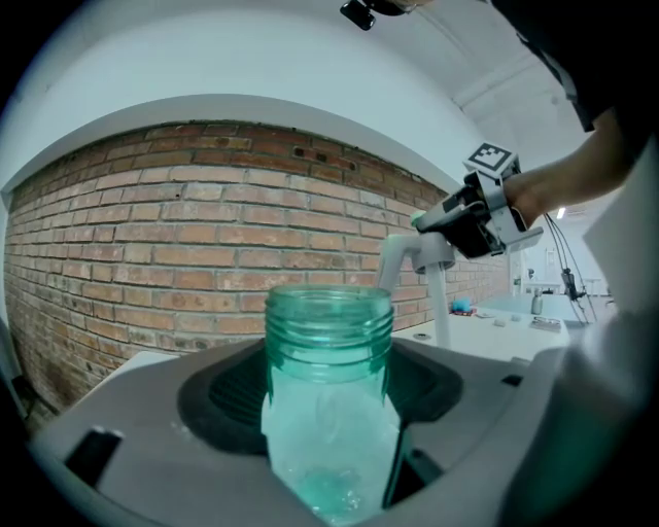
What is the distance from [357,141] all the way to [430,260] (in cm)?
47.1

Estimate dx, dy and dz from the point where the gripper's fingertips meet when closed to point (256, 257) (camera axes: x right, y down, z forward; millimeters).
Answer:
(-190, -67, 274)

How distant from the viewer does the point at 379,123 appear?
38.6cm

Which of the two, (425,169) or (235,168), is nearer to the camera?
(235,168)

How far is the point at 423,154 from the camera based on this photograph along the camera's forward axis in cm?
46.1

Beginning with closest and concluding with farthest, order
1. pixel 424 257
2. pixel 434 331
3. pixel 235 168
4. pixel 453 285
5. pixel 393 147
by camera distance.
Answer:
pixel 424 257
pixel 235 168
pixel 393 147
pixel 434 331
pixel 453 285

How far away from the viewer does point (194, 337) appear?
0.31 metres

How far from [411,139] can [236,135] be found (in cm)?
60.2

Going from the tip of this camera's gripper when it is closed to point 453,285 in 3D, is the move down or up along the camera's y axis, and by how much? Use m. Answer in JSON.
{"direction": "down", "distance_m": 0.072}

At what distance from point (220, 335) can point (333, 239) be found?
1.355ft

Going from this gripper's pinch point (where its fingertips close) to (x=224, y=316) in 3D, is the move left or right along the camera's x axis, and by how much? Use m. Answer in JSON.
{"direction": "left", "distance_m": 0.270}

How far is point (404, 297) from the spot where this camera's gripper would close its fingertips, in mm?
552

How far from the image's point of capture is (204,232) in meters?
0.34

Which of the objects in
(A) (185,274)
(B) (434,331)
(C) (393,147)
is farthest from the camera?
(B) (434,331)

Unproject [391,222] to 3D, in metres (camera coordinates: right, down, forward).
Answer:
(0.247, -0.155, 0.559)

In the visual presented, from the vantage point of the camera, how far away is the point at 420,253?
209 mm

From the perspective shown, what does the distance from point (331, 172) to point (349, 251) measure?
272mm

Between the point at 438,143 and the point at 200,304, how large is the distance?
1097 millimetres

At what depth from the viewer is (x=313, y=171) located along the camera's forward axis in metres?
0.45

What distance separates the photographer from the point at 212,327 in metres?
0.33

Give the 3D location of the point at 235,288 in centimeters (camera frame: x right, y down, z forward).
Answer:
(-23.4, 6.5, 36.1)

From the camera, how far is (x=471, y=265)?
0.83 m

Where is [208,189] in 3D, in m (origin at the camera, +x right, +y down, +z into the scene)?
(-0.322, -0.200, 0.339)

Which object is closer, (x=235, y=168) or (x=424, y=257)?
(x=424, y=257)

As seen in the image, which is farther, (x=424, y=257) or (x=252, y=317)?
(x=252, y=317)

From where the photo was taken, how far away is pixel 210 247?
34.2cm

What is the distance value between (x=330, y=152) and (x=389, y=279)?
50.0cm
